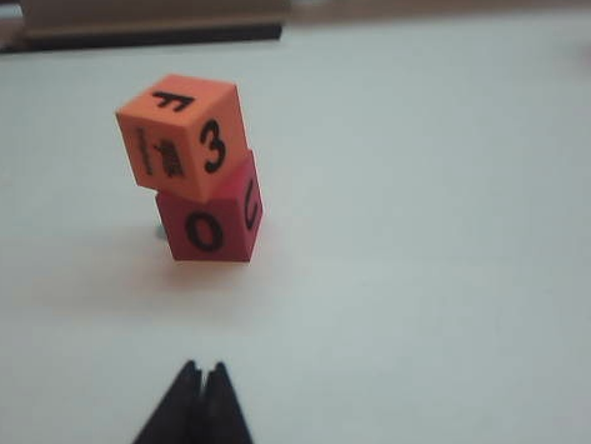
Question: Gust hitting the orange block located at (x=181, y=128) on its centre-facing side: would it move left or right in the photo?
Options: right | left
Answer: left

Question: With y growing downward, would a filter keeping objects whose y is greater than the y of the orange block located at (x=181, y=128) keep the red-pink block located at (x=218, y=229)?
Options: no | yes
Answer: yes

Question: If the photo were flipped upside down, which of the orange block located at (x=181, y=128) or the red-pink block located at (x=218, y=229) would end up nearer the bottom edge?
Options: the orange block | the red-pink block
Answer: the orange block

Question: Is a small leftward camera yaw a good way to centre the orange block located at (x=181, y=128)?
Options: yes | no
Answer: yes

